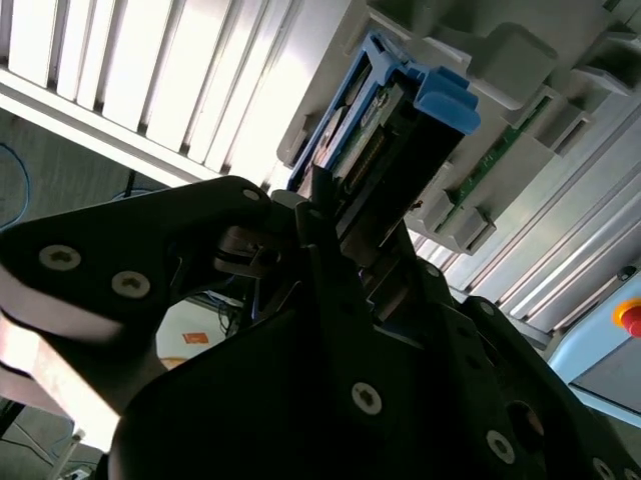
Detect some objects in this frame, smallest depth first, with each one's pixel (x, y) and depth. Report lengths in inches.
- green circuit board: [352, 154], 6.1 in
- green circuit board: [510, 135], 12.1 in
- red emergency stop button: [627, 315], 14.3 in

